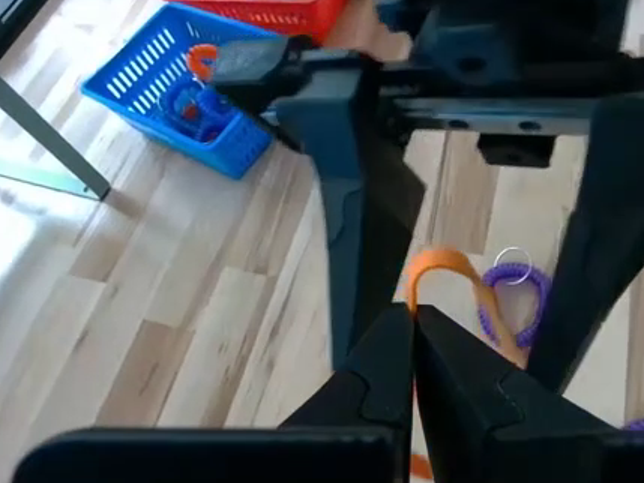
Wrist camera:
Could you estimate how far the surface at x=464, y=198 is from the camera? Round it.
Depth: 33 centimetres.
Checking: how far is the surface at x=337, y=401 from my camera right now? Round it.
Maybe 6 centimetres.
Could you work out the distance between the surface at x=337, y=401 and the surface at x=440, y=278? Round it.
Around 25 centimetres.
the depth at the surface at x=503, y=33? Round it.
Its depth is about 11 centimetres.
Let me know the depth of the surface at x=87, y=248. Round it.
Somewhere near 40 centimetres.
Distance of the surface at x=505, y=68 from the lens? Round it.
Roughly 12 centimetres from the viewpoint.
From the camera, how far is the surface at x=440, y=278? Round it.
Its depth is about 31 centimetres.
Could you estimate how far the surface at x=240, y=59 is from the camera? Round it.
Around 15 centimetres.
